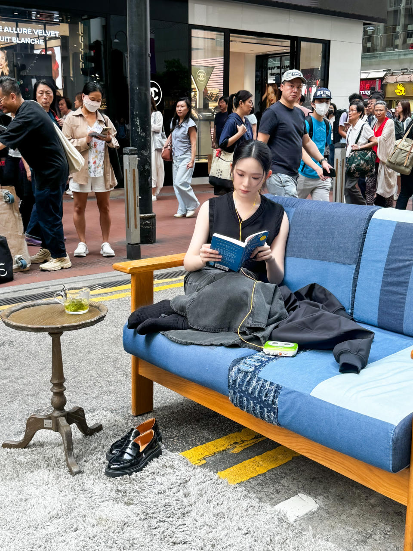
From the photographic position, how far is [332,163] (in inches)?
617

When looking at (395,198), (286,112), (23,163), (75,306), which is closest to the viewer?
(75,306)

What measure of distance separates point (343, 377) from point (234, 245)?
944 millimetres

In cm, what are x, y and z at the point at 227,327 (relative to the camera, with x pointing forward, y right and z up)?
(313, 11, -27)

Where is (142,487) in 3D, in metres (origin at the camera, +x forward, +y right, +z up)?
(2.83, -0.30, -0.98)

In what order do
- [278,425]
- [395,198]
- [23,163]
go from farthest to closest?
1. [395,198]
2. [23,163]
3. [278,425]

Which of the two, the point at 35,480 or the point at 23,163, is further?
the point at 23,163

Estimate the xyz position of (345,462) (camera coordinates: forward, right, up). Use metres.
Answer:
(2.45, 0.55, -0.75)

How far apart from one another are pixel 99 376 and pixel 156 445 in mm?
1195

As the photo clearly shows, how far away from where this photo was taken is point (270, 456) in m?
3.18

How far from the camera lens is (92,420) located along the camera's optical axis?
3498mm

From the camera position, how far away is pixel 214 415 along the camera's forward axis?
364 cm

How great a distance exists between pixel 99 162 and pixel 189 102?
3.61 metres

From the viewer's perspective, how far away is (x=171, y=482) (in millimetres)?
2855

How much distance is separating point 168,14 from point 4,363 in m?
11.2

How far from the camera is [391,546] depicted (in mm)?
2461

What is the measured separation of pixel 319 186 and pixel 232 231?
3.87m

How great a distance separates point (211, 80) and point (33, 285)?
32.5 feet

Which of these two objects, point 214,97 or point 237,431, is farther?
point 214,97

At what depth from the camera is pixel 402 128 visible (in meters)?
11.0

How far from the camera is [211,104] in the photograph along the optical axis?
49.4ft

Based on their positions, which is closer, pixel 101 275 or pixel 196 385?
pixel 196 385

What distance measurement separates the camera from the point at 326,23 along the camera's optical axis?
17.2 metres
